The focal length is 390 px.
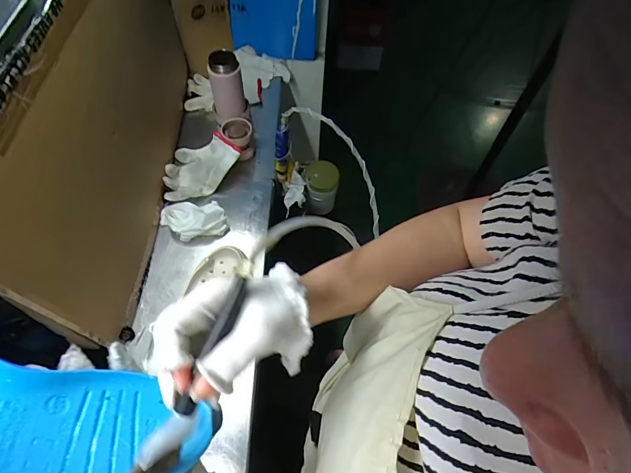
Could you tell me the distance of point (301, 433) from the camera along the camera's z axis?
112.7 centimetres

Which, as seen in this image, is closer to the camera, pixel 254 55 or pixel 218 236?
pixel 218 236

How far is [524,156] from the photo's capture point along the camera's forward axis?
53.50 inches

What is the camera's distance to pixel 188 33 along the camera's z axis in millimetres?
895

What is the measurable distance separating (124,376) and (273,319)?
0.456ft

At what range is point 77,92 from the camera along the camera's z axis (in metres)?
0.510

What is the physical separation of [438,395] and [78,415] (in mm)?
242

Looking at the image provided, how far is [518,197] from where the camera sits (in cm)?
30.9

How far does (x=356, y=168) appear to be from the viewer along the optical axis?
625mm

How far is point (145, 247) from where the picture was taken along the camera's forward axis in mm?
726

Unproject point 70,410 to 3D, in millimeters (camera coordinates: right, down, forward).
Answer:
(-170, 121, 272)

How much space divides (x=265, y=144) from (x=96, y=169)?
413 mm

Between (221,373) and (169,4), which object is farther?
(169,4)

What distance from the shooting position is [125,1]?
0.621 meters

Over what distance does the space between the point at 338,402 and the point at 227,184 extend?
1.988 ft

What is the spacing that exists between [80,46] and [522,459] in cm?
62.3

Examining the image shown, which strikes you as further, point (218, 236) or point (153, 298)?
point (218, 236)

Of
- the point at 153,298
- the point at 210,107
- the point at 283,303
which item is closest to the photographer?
the point at 283,303

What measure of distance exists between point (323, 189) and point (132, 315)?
464 millimetres

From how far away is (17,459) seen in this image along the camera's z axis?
23.4cm

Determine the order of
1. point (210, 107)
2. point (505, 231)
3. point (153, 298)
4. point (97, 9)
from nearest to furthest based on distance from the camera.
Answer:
1. point (505, 231)
2. point (97, 9)
3. point (153, 298)
4. point (210, 107)

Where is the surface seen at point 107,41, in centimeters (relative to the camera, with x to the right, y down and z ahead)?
(-30.6, -28.8, 57.9)

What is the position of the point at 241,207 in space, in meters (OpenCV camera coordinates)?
(-0.153, -0.061, 0.811)
